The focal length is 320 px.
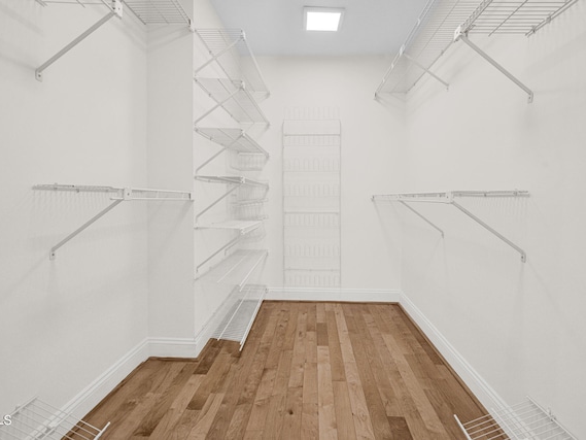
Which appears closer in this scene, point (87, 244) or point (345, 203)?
point (87, 244)

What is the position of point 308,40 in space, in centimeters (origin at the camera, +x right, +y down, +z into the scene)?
(15, -171, 304)

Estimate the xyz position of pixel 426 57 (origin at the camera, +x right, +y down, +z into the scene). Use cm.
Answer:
(115, -140, 270)

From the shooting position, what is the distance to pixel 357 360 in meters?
2.18

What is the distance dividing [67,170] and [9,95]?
36 centimetres

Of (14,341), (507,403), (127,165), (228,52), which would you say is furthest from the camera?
(228,52)

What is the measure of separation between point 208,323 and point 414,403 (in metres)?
1.51

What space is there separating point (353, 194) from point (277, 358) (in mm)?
1852

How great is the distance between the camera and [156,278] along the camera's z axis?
219cm

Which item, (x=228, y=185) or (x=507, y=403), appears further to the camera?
(x=228, y=185)

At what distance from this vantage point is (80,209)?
158cm

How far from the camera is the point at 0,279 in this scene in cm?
119

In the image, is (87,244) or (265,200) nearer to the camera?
(87,244)

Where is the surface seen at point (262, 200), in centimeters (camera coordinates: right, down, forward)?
(-30, -20, 320)

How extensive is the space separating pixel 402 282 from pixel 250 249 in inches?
64.3

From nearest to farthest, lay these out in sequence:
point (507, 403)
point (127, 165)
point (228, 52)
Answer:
point (507, 403) → point (127, 165) → point (228, 52)

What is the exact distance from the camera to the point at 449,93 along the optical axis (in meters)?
2.18

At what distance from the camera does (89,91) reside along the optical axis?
1.63 meters

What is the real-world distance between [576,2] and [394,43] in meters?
2.20

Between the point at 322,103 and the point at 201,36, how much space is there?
148 centimetres

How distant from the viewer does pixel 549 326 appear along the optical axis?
1.22 m

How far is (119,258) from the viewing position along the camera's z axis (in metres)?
1.90

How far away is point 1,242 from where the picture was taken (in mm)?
1192
